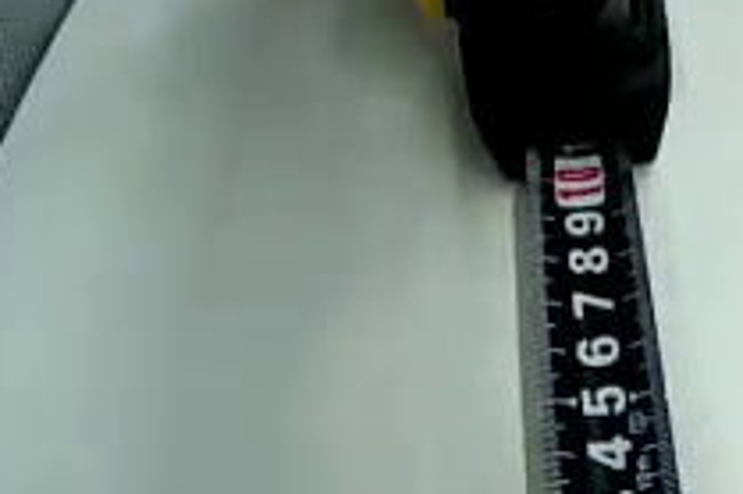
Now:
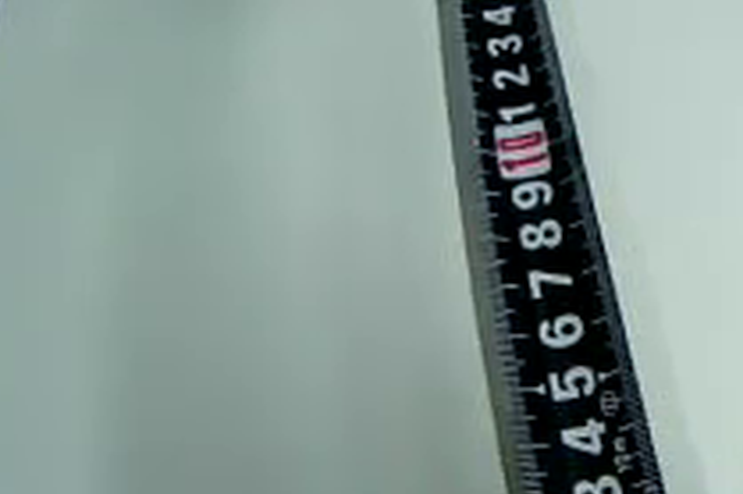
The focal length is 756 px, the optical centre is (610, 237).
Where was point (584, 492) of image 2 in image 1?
moved
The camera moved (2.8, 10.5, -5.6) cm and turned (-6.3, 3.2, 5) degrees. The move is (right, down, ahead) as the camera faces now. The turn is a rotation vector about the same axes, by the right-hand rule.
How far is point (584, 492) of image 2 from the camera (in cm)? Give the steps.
Match in image 1: it moved, so can't triangulate
Depth ≈ 12.9 cm
